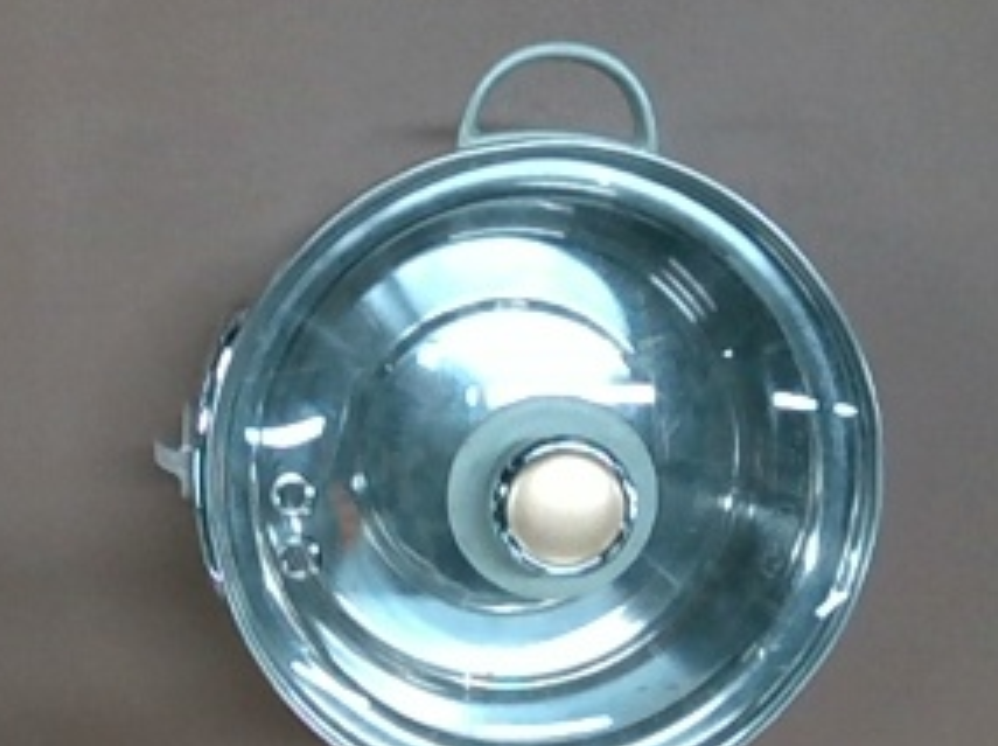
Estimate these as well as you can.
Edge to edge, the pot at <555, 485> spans 239 mm.
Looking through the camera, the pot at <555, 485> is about 426 mm away.
